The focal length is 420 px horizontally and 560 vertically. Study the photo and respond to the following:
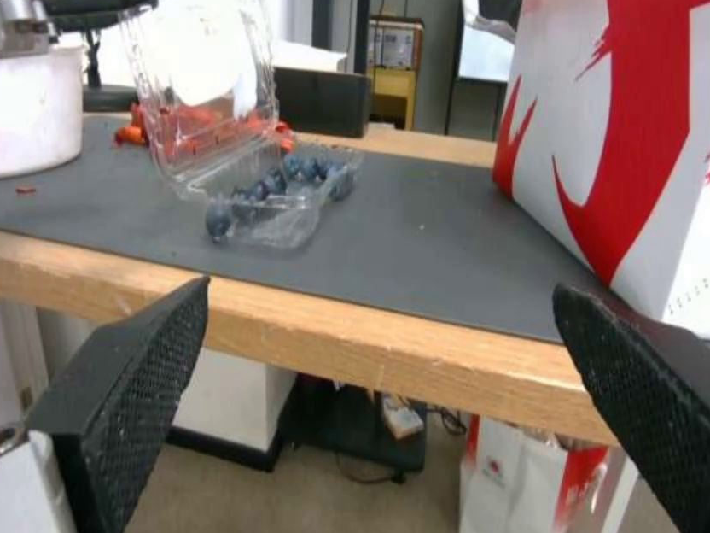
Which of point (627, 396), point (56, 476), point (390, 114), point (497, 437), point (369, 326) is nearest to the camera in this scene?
point (56, 476)

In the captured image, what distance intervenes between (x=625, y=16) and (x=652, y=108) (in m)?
0.049

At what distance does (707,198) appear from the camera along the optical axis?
21.8 cm

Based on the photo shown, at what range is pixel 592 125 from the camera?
28.9 centimetres

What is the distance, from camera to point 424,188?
471 mm

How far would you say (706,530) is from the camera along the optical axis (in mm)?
73

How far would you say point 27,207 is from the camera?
328 millimetres

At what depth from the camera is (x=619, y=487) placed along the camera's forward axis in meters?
0.850

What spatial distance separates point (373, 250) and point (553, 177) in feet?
0.513

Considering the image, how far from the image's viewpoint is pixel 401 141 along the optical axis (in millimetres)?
728

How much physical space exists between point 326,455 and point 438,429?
0.381m

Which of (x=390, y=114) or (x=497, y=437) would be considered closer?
(x=497, y=437)

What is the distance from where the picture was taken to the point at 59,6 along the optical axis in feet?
0.542

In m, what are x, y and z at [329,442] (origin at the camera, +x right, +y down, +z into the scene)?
(-0.073, 0.383, 1.183)

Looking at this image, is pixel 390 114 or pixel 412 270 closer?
pixel 412 270

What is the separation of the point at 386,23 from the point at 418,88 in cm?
45.1

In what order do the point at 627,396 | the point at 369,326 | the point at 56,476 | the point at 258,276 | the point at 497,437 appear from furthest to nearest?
the point at 497,437 > the point at 258,276 > the point at 369,326 > the point at 627,396 > the point at 56,476

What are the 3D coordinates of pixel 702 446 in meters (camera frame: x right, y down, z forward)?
(0.060, 0.023, 0.072)

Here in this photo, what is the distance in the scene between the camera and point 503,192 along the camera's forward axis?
48.2 cm

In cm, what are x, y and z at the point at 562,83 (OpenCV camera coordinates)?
(15.9, -10.5, 32.0)

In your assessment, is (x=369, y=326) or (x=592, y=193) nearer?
(x=369, y=326)

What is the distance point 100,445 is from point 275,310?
0.168 m

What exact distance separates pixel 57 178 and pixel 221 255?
0.231 metres
